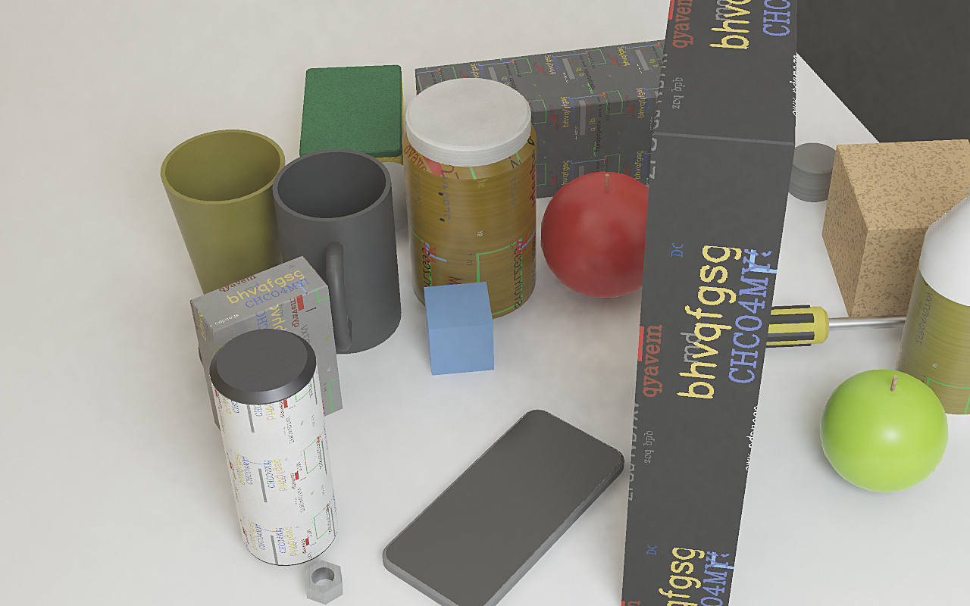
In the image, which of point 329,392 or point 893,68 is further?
point 893,68

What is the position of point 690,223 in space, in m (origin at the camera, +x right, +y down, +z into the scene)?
(0.084, -0.032, 0.611)

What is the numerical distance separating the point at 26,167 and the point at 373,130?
25.8cm

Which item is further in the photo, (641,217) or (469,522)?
(641,217)

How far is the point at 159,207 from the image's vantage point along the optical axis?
1.054m

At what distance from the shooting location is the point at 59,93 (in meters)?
1.162

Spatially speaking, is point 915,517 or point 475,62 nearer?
point 915,517

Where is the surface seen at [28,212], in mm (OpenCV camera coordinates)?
(-320, -63, 1052)

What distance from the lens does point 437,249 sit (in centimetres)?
91.8

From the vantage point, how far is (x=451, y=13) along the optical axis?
1238mm

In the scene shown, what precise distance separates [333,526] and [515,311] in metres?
0.213

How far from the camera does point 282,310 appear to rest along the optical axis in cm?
82.9

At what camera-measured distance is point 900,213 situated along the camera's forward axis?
2.987 feet

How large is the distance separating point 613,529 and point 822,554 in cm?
11.4

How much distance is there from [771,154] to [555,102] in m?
0.437

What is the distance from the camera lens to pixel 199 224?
0.915 meters

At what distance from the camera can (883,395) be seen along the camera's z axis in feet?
2.672
